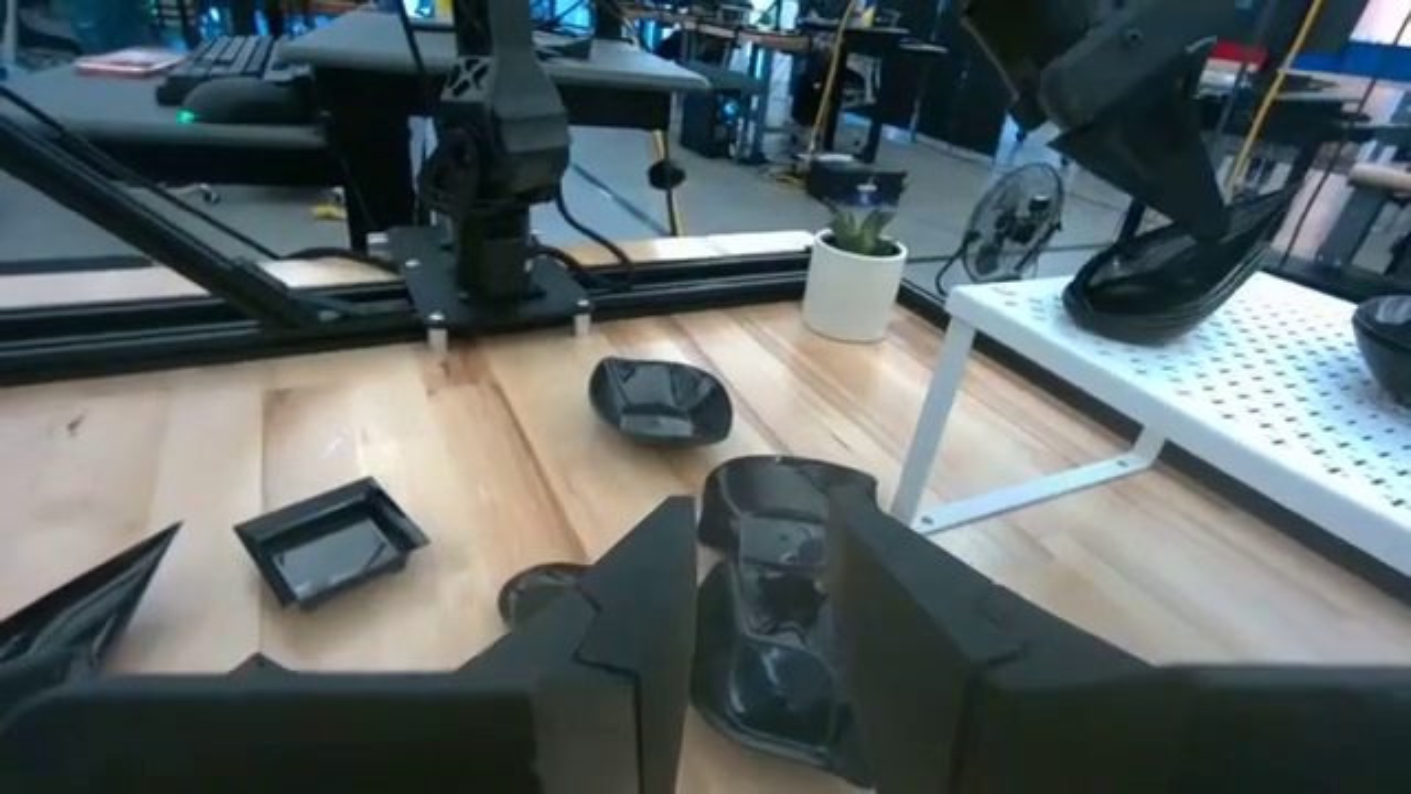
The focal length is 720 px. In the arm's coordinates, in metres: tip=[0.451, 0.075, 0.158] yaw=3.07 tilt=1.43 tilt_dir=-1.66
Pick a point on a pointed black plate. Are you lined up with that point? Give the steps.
Pointed black plate: pixel (60, 631)
Spot straight below the gripper: below the picture
Offset right in the picture ≈ -0.233 m
Offset up in the picture ≈ 0.100 m
Picture right, in the arm's axes = (cos(yaw), sin(yaw)) = (cos(3.07), sin(3.07)) = (-0.997, 0.072)
Picture up, in the arm's axes = (-sin(yaw), cos(yaw)) = (-0.072, -0.997)
Move = offset right × picture right + offset up × picture up = -0.233 × (-0.997, 0.072) + 0.100 × (-0.072, -0.997) = (0.225, -0.116) m
New position = tip + move = (0.451, 0.075) + (0.225, -0.116) = (0.676, -0.041) m
Distance to move = √(0.225² + (-0.116)²) = 0.253 m
Lined up (within 0.02 m)? 0.253 ≥ 0.02, so no
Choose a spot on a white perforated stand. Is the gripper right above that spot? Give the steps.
White perforated stand: pixel (1257, 393)
Spot straight below the gripper: below the picture
Offset right in the picture ≈ 0.195 m
Offset up in the picture ≈ 0.139 m
Picture right, in the arm's axes = (cos(yaw), sin(yaw)) = (cos(3.07), sin(3.07)) = (-0.997, 0.072)
Picture up, in the arm's axes = (-sin(yaw), cos(yaw)) = (-0.072, -0.997)
Move = offset right × picture right + offset up × picture up = 0.195 × (-0.997, 0.072) + 0.139 × (-0.072, -0.997) = (-0.204, -0.125) m
New position = tip + move = (0.451, 0.075) + (-0.204, -0.125) = (0.247, -0.050) m
Distance to move = √((-0.204)² + (-0.125)²) = 0.239 m
Lined up (within 0.02 m)? 0.239 ≥ 0.02, so no
